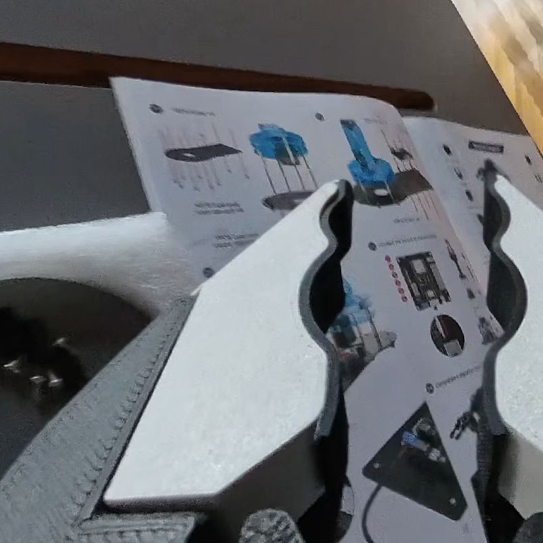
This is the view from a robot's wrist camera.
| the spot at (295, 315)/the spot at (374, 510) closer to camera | the spot at (295, 315) |
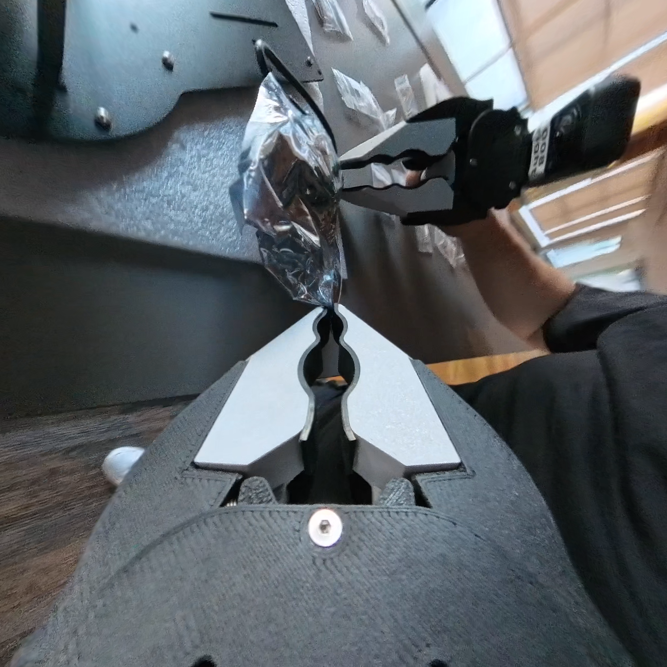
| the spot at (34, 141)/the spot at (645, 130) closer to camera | the spot at (34, 141) |
